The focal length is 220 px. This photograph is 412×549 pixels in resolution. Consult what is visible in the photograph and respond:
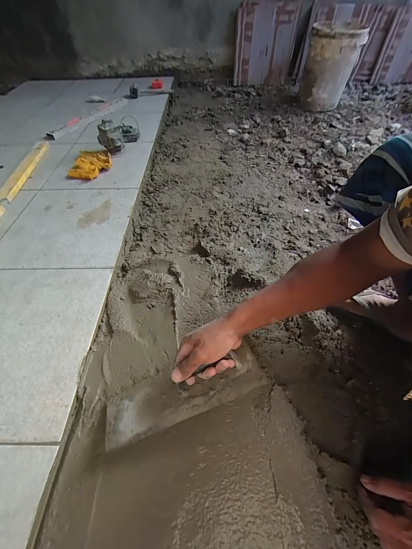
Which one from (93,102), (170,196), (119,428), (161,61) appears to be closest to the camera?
(119,428)

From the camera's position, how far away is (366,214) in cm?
43.2

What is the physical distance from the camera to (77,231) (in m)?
0.746

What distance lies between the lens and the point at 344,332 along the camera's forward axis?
0.573 m

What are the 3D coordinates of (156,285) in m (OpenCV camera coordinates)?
(-0.131, 0.029, 0.596)

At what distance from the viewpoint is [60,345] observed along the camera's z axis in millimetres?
513

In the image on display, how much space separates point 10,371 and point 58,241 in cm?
39.7

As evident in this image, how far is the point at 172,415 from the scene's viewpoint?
0.382 meters

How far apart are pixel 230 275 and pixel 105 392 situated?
16.08 inches

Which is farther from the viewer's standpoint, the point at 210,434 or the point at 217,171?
the point at 217,171

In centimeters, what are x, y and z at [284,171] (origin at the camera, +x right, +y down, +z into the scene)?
(36.3, -47.8, 103.6)

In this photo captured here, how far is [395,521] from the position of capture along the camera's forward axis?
1.032ft

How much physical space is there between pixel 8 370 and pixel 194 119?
156.3 cm

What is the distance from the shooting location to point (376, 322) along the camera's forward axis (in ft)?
1.928

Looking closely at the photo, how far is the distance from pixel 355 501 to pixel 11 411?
644 millimetres

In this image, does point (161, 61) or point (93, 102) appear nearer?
point (93, 102)

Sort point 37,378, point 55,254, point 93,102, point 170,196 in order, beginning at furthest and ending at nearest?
point 93,102 → point 170,196 → point 55,254 → point 37,378

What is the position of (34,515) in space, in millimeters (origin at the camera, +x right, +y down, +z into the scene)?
(-270, 380, 353)

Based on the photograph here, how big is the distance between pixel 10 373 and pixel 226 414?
0.467 metres

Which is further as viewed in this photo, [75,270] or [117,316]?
[75,270]

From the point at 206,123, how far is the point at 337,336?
53.94 inches

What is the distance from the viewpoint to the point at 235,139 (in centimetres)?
123.9

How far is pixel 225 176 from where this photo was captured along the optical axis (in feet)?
3.212
